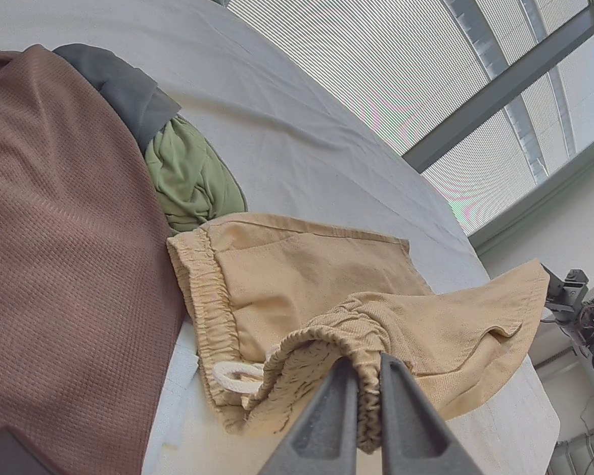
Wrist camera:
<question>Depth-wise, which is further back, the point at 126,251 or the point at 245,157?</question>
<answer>point at 245,157</answer>
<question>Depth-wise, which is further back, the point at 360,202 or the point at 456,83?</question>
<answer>point at 456,83</answer>
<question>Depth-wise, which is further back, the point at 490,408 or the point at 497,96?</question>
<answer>point at 497,96</answer>
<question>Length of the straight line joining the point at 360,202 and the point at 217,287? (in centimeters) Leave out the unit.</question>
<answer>39.9</answer>
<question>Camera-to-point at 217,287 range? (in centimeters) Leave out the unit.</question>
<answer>19.9</answer>
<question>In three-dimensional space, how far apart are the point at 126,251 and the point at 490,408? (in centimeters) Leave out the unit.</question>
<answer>61.5</answer>
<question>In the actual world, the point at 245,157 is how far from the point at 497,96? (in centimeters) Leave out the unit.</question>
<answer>146.7</answer>
